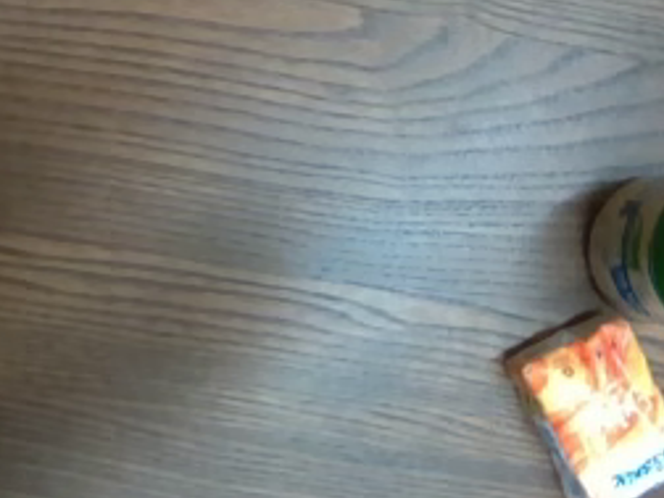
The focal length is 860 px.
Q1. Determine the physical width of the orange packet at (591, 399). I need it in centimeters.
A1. Approximately 5.1 cm

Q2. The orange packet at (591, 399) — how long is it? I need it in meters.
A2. Approximately 0.080 m

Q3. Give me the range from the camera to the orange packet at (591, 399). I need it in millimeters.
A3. Approximately 364 mm

